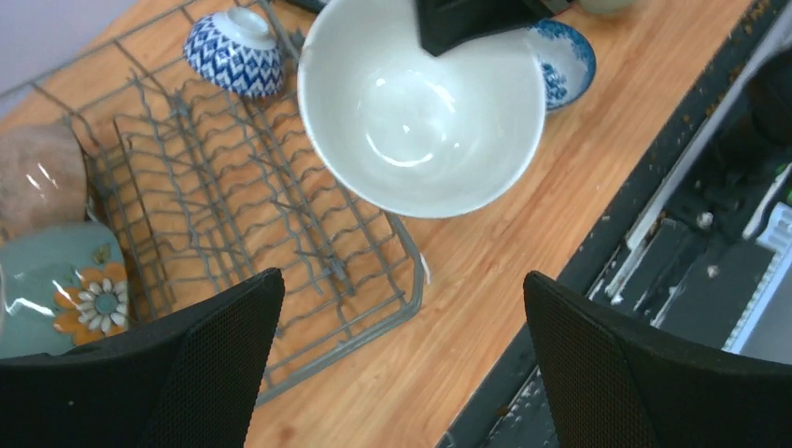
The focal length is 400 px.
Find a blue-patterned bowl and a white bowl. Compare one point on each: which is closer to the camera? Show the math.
Blue-patterned bowl: pixel (232, 51), depth: about 42.5 cm
White bowl: pixel (424, 123), depth: about 23.3 cm
Comparison: 23.3 < 42.5
Answer: white bowl
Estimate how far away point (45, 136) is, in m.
0.406
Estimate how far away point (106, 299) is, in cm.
35.2
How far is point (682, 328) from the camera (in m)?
0.369
